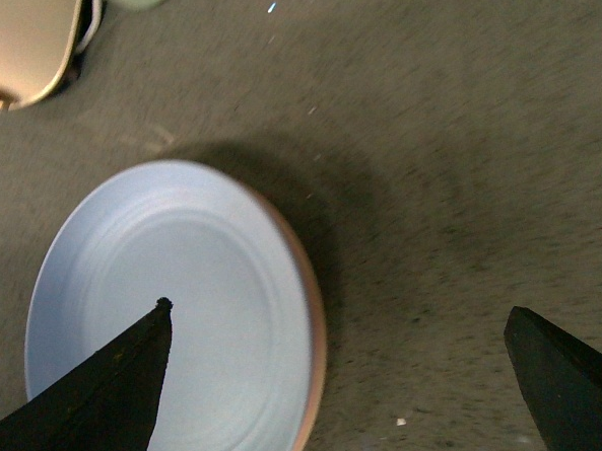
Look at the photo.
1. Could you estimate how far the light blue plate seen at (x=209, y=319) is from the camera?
about 258 millimetres
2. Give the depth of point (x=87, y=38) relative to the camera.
about 382 millimetres
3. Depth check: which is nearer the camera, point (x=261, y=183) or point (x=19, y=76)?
point (x=261, y=183)
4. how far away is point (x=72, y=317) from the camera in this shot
about 296 millimetres
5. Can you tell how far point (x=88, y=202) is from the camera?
about 280 millimetres
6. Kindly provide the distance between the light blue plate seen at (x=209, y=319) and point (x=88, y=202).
about 120 millimetres
